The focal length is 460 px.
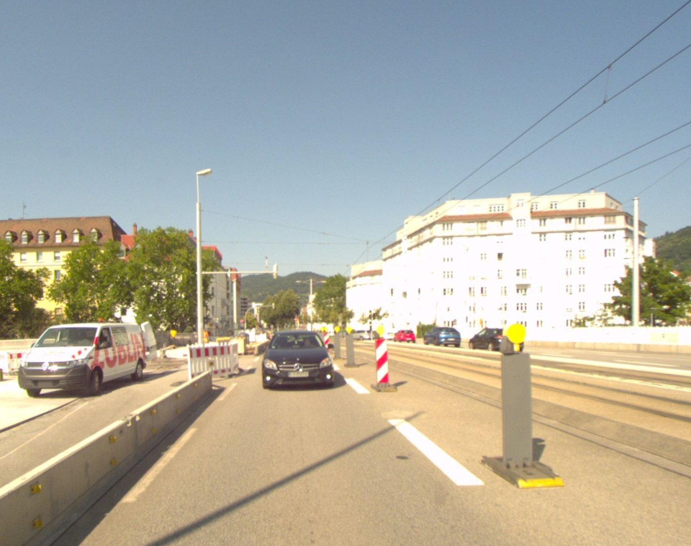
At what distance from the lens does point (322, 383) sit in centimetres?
1108

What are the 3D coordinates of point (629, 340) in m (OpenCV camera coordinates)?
(16.25, 4.10, 29.07)

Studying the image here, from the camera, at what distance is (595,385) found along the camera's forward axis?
10.8 meters

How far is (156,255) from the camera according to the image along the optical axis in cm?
5949

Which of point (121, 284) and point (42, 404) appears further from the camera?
point (121, 284)

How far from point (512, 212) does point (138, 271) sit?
6081 centimetres

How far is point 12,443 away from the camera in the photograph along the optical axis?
6301 mm

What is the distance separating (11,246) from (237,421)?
75.0m

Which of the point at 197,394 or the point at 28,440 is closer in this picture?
the point at 28,440

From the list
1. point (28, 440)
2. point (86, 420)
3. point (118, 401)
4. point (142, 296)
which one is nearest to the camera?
point (28, 440)

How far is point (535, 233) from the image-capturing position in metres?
81.7

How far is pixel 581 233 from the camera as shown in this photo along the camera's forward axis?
267ft

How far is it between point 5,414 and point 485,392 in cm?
1051

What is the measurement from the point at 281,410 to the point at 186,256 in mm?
52962

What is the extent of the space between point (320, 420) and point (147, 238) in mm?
58557

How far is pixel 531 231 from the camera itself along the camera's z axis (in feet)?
268

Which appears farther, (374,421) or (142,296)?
(142,296)

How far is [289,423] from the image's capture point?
755 centimetres

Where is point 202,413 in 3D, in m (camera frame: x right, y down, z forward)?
(-2.90, 2.81, 8.70)

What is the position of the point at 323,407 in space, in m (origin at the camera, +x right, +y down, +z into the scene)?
(-0.49, 2.75, 9.15)

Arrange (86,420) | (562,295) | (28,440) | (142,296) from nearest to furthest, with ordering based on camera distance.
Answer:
(28,440) < (86,420) < (142,296) < (562,295)

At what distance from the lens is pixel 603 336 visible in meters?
31.5

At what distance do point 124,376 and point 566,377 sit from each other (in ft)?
40.8
